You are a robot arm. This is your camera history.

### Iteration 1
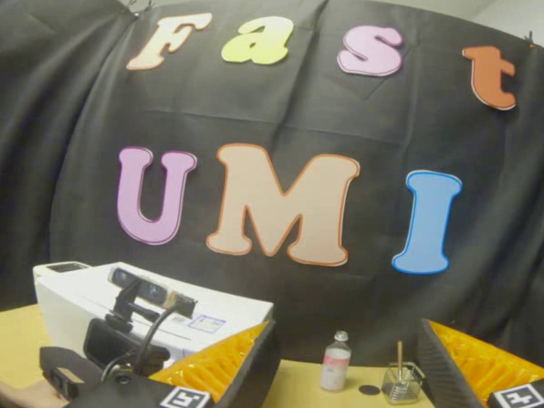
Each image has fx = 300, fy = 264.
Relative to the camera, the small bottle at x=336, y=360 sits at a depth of 56 centimetres.

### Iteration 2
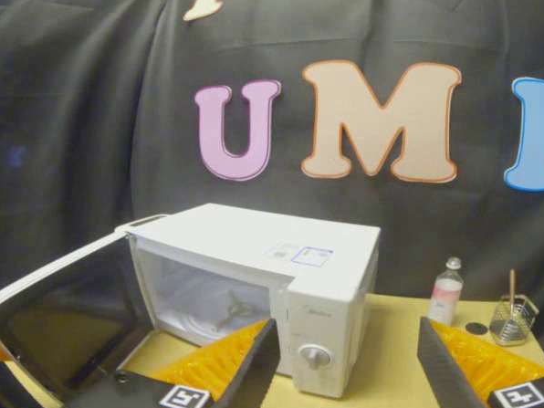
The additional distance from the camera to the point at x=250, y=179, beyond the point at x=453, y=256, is 17 centimetres.
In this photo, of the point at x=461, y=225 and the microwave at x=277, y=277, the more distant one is the point at x=461, y=225.
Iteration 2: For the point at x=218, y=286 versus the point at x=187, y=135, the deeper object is the point at x=187, y=135.

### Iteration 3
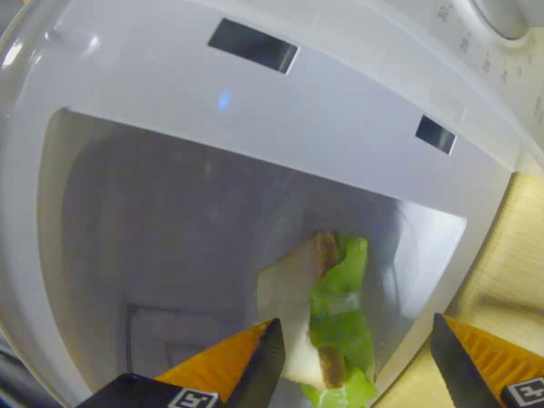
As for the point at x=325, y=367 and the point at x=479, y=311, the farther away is the point at x=479, y=311.
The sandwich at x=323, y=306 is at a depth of 14 centimetres.

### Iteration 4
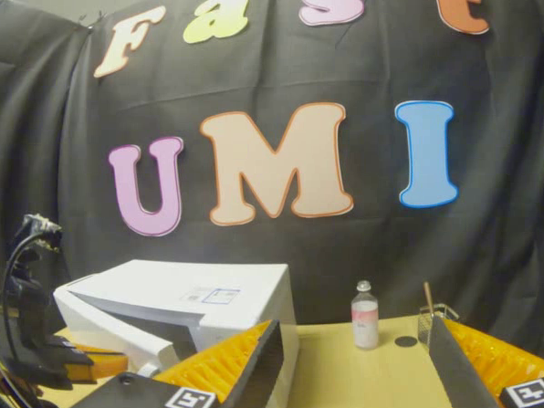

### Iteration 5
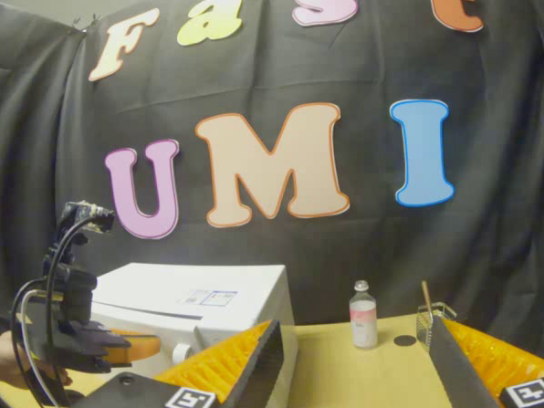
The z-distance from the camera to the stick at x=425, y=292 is 59 centimetres.
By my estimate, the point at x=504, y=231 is 62 centimetres from the camera.
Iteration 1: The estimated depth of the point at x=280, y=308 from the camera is 73 centimetres.
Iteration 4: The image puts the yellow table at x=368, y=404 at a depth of 38 centimetres.
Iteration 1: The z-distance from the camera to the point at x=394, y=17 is 80 centimetres.
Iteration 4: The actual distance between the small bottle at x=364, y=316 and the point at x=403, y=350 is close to 14 centimetres.
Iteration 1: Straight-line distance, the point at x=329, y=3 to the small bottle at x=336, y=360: 128 centimetres.
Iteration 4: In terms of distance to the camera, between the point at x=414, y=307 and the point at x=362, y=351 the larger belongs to the point at x=414, y=307.
